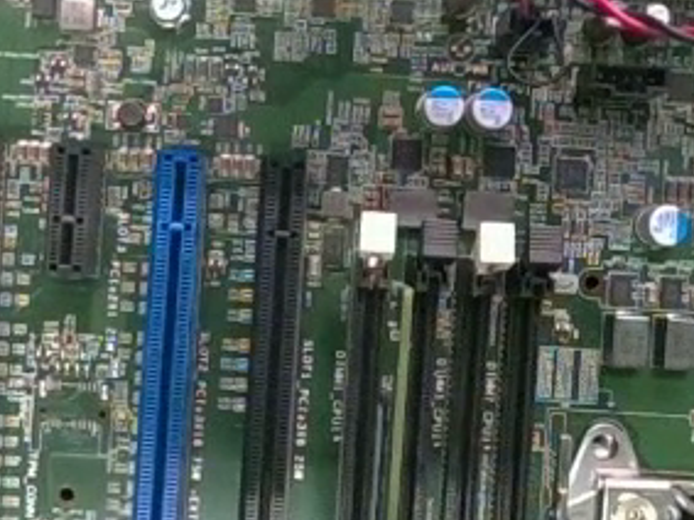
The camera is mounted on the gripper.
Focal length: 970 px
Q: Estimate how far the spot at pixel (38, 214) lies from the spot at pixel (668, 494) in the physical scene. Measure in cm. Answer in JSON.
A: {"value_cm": 13.7}
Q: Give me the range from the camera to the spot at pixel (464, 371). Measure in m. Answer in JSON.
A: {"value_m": 0.192}
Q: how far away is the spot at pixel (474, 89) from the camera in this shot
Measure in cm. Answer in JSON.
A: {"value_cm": 19.4}
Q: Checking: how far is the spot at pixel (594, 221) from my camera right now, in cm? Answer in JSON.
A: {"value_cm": 19.5}
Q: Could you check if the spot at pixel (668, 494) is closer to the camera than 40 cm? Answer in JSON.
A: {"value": true}
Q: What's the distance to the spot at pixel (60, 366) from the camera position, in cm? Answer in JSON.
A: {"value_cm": 19.2}
